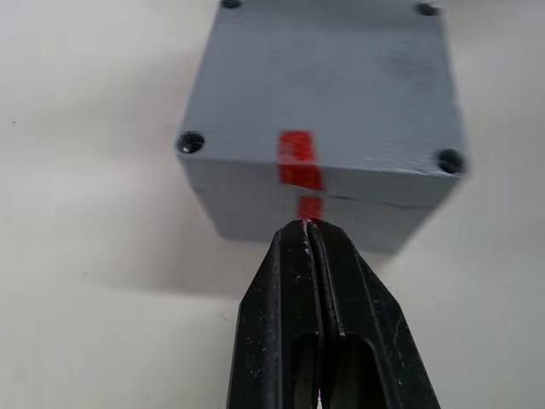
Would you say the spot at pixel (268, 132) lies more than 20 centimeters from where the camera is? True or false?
False
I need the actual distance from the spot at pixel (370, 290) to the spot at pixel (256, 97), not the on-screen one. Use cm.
It's about 6.3 centimeters.
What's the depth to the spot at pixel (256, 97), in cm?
Around 9.9 centimeters.
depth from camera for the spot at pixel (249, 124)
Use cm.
Depth: 9.4 centimeters.
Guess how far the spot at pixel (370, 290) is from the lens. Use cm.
About 6.5 centimeters.
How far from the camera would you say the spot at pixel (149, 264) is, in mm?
134 millimeters.
